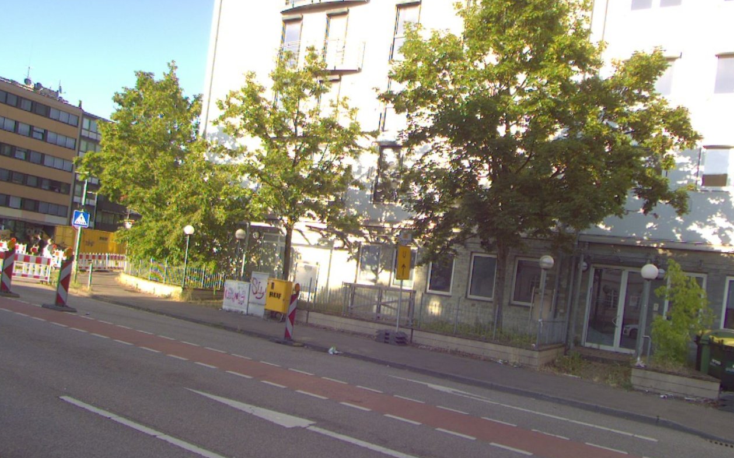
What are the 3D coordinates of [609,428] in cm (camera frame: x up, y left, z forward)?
(-296, -373, 865)

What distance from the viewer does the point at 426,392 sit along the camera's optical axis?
961cm

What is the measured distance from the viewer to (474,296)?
21.0 meters

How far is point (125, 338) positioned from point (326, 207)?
9886mm

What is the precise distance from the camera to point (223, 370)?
28.8 ft

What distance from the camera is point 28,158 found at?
70.0m

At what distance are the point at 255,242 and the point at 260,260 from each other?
33.0 inches

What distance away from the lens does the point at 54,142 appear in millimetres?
72683

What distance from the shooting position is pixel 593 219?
13.0m

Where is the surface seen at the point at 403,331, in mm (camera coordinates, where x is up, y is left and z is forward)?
(-2775, -1016, 15953)

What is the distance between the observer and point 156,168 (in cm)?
2511

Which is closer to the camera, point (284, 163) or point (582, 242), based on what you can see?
point (284, 163)

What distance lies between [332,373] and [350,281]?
13.4 meters

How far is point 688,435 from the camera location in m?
9.25

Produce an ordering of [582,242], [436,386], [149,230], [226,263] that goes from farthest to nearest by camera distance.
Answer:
[226,263]
[149,230]
[582,242]
[436,386]

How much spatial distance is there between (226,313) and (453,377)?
30.8 feet

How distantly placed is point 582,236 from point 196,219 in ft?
45.6

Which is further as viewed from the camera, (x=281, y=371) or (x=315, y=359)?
(x=315, y=359)

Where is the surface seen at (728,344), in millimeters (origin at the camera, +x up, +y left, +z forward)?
(-2397, -7736, 12232)

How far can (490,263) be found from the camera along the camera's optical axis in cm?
2097

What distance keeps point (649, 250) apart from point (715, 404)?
7.50m

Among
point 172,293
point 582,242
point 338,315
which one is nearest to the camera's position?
point 338,315

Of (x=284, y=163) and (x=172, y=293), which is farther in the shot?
(x=172, y=293)
